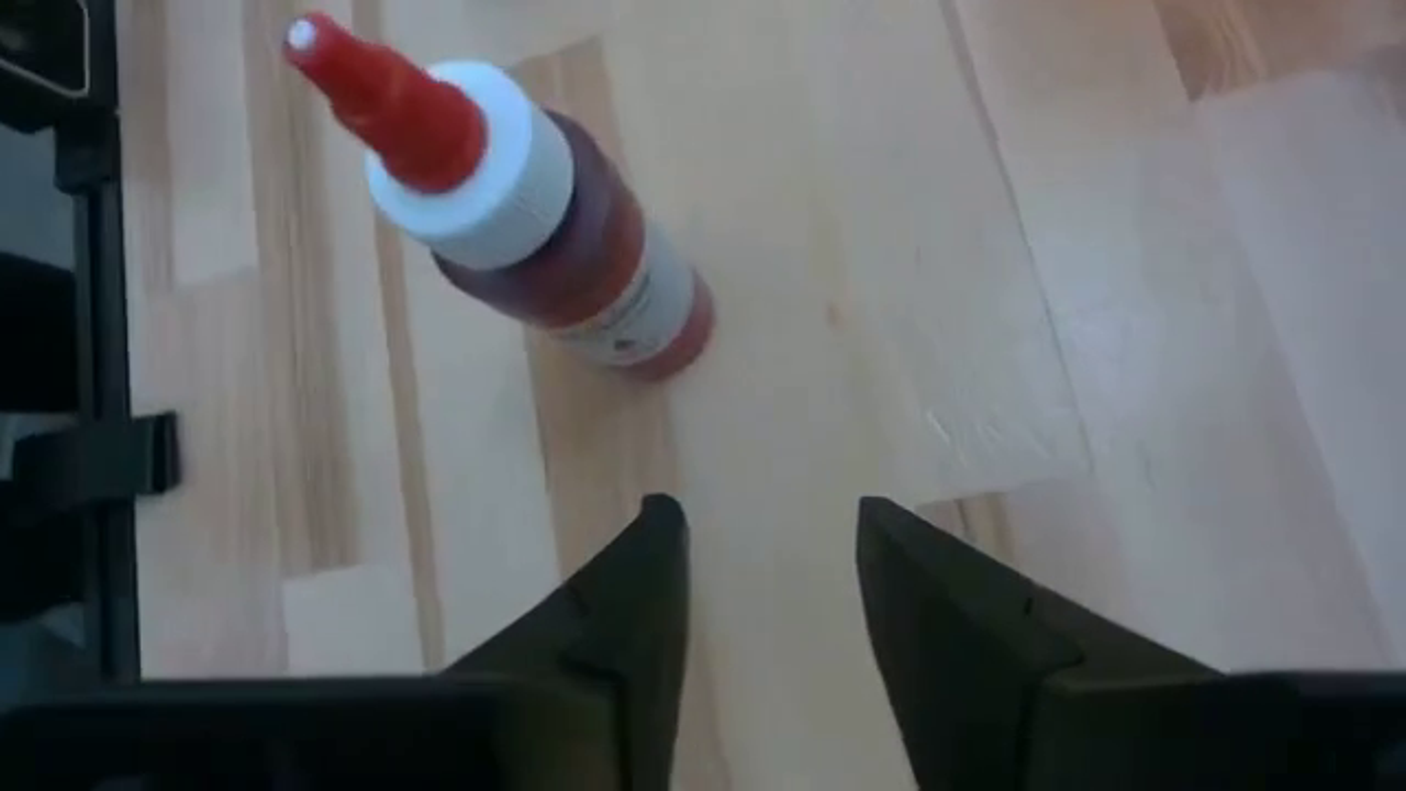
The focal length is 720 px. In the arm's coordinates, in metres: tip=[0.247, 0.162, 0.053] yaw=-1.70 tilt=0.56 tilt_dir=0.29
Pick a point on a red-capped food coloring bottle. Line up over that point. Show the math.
Red-capped food coloring bottle: at (495, 183)
Where the gripper would land: (816, 517)
Gap right in the image ≈ -0.034 m
Gap up in the image ≈ 0.046 m
Image right, in the arm's axes = (cos(yaw), sin(yaw)) = (cos(-1.70), sin(-1.70)) = (-0.129, -0.992)
Image up, in the arm's axes = (-sin(yaw), cos(yaw)) = (0.992, -0.129)
Move = gap right × image right + gap up × image up = -0.034 × (-0.129, -0.992) + 0.046 × (0.992, -0.129) = (0.050, 0.028) m
Target = tip + move = (0.247, 0.162) + (0.050, 0.028) = (0.297, 0.190) m
Distance to move = √(0.050² + 0.028²) = 0.057 m
Lined up before the move (within 0.02 m)? 0.057 ≥ 0.02, so no
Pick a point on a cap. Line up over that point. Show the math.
Cap: at (411, 117)
Where the gripper would land: (816, 517)
Gap right in the image ≈ -0.039 m
Gap up in the image ≈ 0.049 m
Image right, in the arm's axes = (cos(yaw), sin(yaw)) = (cos(-1.70), sin(-1.70)) = (-0.129, -0.992)
Image up, in the arm's axes = (-sin(yaw), cos(yaw)) = (0.992, -0.129)
Move = gap right × image right + gap up × image up = -0.039 × (-0.129, -0.992) + 0.049 × (0.992, -0.129) = (0.054, 0.032) m
Target = tip + move = (0.247, 0.162) + (0.054, 0.032) = (0.301, 0.194) m
Distance to move = √(0.054² + 0.032²) = 0.063 m
Lined up before the move (within 0.02 m)? 0.063 ≥ 0.02, so no
